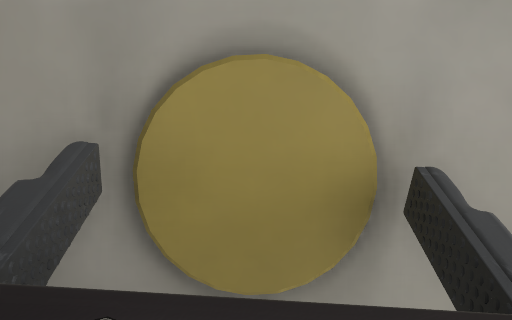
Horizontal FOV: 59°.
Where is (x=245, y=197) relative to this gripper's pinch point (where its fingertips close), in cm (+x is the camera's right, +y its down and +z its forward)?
(-0.4, 0.7, 0.9)

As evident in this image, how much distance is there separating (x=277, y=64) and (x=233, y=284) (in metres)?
0.086

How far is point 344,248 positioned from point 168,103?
0.286 ft

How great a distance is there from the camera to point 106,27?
0.564ft

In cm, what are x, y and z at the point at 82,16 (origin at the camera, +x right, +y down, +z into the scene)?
(-6.6, -5.4, 17.1)

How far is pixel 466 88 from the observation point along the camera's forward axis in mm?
179

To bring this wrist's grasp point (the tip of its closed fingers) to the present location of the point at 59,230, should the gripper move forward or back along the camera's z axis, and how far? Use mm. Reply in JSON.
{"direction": "back", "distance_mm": 37}

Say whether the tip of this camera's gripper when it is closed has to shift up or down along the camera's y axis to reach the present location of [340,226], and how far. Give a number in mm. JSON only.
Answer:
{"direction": "down", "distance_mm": 19}

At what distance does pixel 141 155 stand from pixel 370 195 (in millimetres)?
88

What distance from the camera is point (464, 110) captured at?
18.0cm

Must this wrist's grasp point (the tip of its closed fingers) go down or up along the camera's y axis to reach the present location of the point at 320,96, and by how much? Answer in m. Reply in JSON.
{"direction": "up", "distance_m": 0.030}

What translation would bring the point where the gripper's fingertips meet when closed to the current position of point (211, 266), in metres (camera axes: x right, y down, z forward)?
(-0.017, 0.034, 0.012)

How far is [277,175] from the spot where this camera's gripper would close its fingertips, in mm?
11

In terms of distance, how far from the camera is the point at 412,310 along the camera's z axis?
0.251ft

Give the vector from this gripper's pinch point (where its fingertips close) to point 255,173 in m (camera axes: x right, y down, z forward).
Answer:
(0.000, -0.002, 0.008)

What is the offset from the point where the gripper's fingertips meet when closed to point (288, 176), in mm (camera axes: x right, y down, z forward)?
(12, -1, 8)

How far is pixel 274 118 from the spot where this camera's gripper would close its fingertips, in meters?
0.024

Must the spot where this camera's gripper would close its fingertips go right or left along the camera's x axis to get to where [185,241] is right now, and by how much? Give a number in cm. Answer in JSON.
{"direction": "left", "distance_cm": 2.7}

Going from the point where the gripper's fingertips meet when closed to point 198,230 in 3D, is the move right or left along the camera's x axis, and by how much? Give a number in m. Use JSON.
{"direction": "left", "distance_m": 0.022}

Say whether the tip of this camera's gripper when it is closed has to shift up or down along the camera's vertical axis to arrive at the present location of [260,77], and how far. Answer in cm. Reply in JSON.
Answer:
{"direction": "up", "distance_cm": 3.7}
